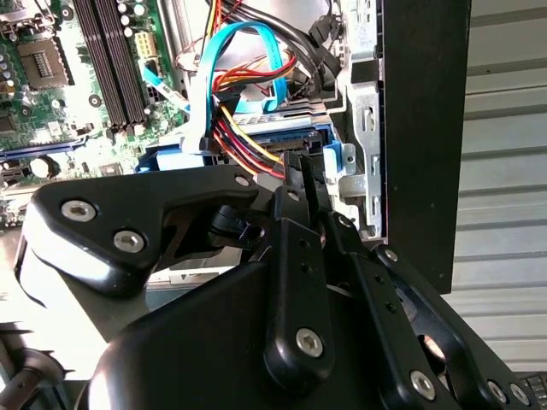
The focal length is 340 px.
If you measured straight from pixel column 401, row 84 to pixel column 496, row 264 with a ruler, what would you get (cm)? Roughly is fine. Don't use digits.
thirty-three centimetres
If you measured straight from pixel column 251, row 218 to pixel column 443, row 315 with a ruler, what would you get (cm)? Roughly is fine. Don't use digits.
seven centimetres
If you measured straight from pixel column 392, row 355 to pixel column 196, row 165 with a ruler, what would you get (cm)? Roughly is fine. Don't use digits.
fifteen centimetres
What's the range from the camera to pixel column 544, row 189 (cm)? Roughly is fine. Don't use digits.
thirty-four centimetres
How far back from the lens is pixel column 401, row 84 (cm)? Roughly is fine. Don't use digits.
fifteen centimetres
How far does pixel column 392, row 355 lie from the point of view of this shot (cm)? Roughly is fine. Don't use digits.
seven centimetres
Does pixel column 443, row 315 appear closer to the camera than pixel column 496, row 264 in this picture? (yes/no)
yes
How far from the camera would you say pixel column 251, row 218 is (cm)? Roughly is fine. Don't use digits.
twelve centimetres
